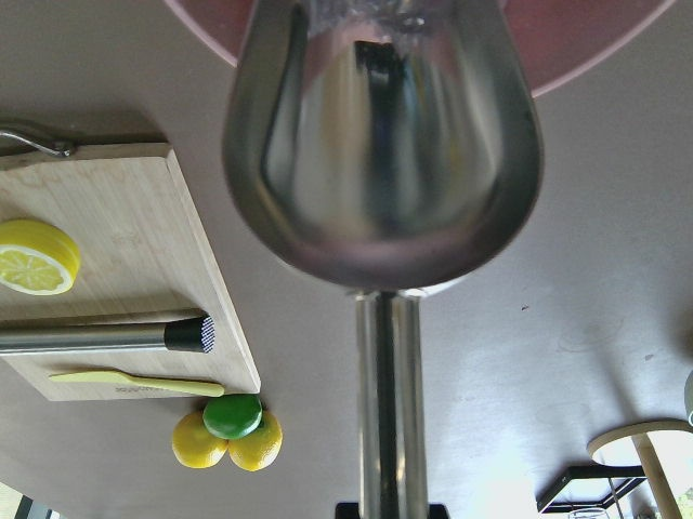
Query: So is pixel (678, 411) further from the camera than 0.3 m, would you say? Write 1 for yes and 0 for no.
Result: 1
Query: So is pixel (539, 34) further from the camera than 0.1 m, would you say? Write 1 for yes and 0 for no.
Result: 1
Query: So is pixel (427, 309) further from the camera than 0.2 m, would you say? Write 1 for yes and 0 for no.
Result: 1
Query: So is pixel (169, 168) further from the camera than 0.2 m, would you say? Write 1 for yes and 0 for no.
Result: 1
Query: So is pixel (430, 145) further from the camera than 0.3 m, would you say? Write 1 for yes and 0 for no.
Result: 0
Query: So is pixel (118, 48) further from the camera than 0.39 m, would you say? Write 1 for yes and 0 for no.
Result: 0
